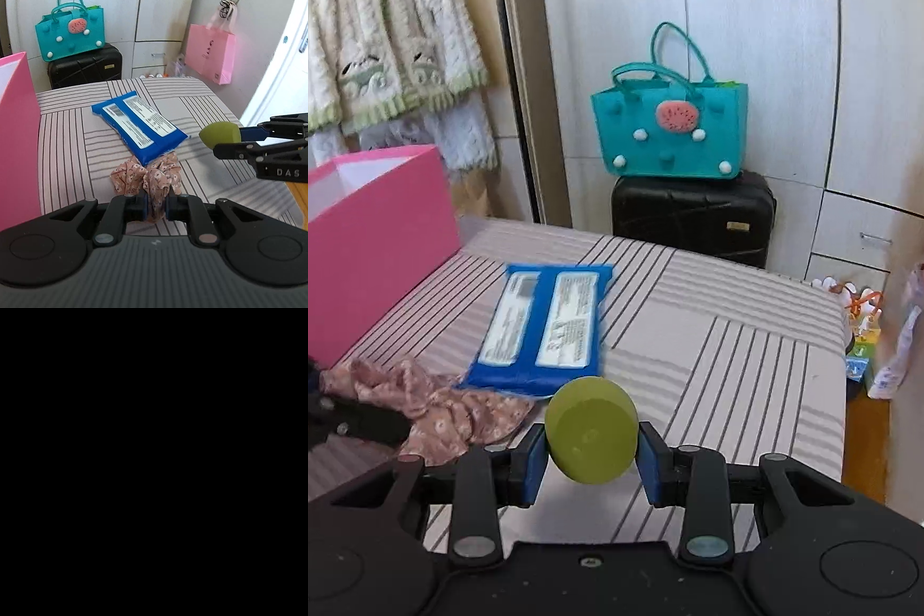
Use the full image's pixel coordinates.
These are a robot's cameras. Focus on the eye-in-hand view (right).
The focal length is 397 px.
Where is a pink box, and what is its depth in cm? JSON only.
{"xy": [346, 252], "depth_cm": 25.6}
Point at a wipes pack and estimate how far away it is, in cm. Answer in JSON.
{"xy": [546, 330], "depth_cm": 25.5}
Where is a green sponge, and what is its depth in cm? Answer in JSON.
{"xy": [592, 437], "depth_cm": 13.6}
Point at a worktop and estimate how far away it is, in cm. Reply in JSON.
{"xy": [728, 338], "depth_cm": 26.1}
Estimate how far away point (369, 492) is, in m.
0.07
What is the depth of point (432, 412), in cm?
18.6
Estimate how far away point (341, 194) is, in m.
0.40
